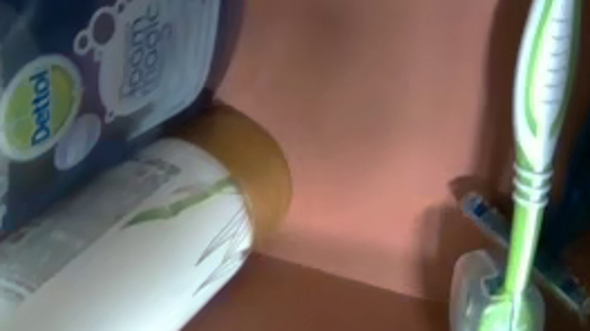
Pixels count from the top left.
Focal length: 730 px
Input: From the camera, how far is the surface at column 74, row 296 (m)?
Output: It's roughly 0.160 m from the lens.
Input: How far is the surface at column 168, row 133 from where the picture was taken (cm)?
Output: It's roughly 21.1 cm from the lens.
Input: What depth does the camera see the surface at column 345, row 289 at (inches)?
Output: The camera is 9.3 in from the surface at column 345, row 289.
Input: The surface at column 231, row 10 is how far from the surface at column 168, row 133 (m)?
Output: Roughly 0.040 m in a straight line.
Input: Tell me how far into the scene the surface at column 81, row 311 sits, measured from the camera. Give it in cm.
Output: It's about 15.9 cm away.
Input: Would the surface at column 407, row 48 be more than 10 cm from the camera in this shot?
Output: yes
